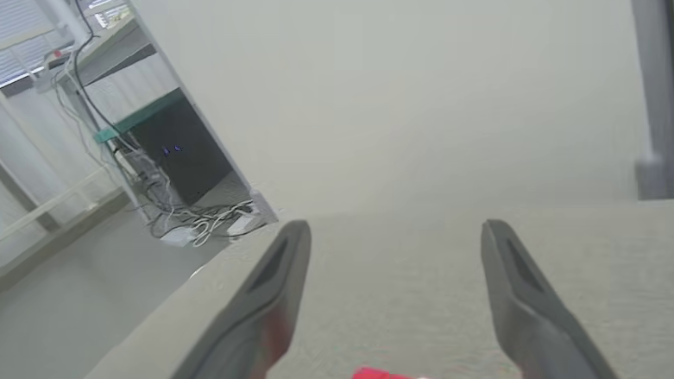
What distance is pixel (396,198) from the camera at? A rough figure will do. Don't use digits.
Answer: ninety-one centimetres
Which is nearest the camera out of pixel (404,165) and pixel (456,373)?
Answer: pixel (456,373)
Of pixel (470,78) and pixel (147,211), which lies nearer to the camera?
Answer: pixel (470,78)
